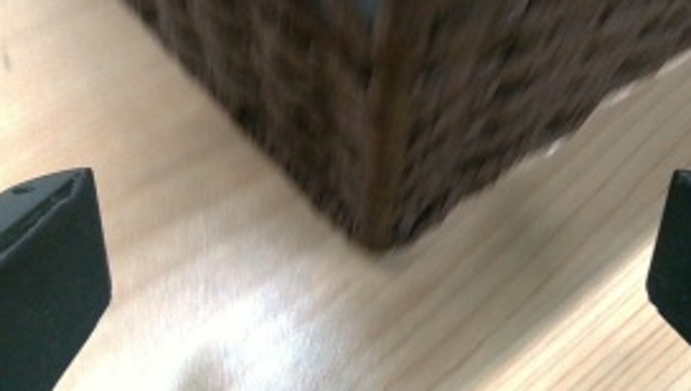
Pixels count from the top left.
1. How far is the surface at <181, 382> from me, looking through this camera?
12.6 centimeters
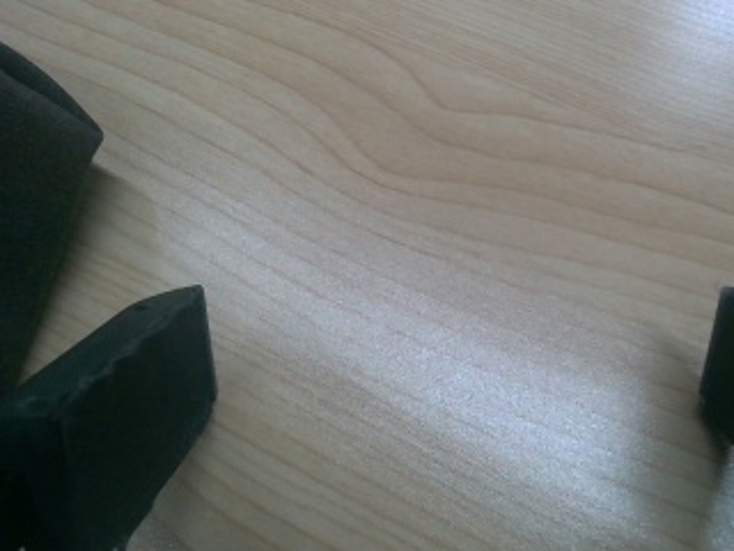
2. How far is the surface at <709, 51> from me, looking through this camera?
13.0 centimeters
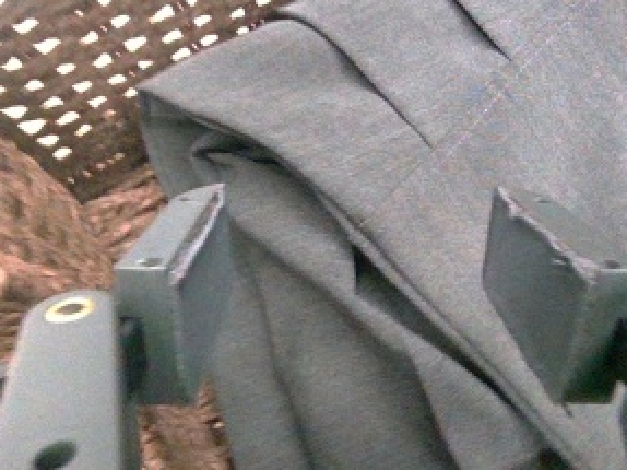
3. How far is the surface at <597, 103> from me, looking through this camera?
16.7 centimeters
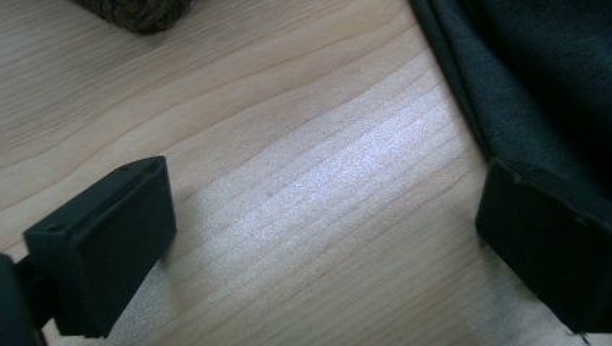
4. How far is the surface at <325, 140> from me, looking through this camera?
10.8 centimeters
